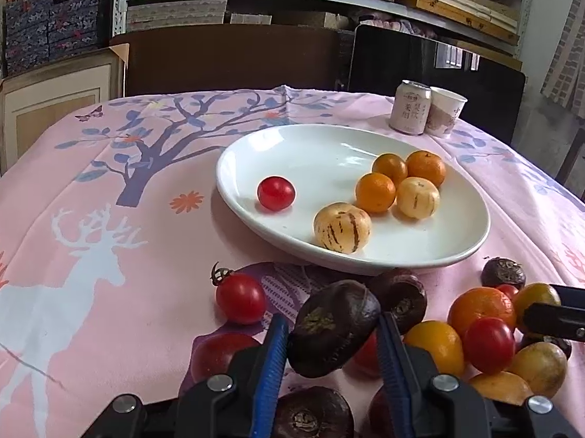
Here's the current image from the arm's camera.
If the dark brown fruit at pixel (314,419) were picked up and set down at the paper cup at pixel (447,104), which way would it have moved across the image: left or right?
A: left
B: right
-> B: right
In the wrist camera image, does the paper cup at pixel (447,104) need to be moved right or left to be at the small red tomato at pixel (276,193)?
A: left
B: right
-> A: left
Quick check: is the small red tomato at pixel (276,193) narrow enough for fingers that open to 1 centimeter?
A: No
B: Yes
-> A: No
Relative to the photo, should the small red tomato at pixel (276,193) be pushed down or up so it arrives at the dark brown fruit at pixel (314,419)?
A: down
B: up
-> A: down
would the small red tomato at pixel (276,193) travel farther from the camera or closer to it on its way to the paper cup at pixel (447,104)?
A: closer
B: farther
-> B: farther
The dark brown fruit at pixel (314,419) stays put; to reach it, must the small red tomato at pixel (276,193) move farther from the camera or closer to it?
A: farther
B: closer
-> B: closer
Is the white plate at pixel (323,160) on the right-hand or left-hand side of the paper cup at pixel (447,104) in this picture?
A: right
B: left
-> B: left
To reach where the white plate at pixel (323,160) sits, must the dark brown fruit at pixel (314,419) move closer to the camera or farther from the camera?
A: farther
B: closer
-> A: farther
